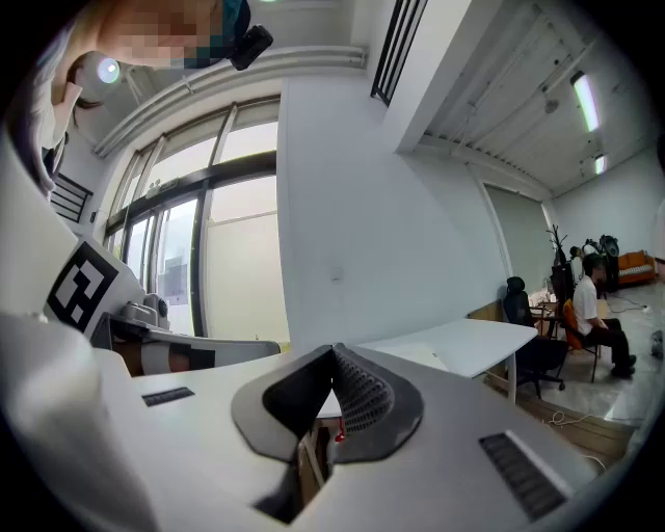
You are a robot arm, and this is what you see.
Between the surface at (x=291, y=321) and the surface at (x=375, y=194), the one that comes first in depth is the surface at (x=291, y=321).
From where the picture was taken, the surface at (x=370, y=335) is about 99.7 cm away.
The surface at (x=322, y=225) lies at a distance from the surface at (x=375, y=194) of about 52.0 cm.
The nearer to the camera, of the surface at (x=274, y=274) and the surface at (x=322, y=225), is the surface at (x=322, y=225).
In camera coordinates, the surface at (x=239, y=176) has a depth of 146.5 cm.
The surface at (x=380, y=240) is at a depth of 112.8 cm.
